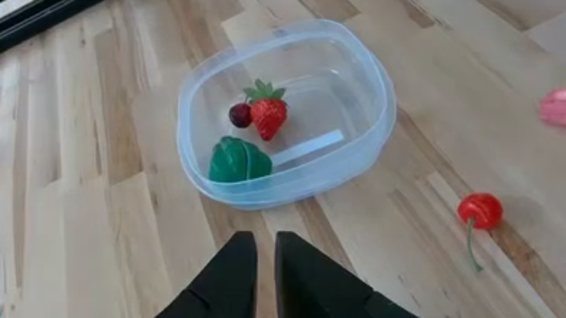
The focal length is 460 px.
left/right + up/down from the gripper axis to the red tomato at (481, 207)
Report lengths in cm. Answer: 14.9 right, then 6.3 down
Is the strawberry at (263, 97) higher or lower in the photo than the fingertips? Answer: higher
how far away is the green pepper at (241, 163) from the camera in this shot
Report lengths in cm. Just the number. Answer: 35.5
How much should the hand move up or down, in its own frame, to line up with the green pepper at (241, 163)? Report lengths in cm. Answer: 5.7 down
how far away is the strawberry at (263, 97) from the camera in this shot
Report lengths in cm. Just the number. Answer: 41.2
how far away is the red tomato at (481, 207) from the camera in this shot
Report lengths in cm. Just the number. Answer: 29.2
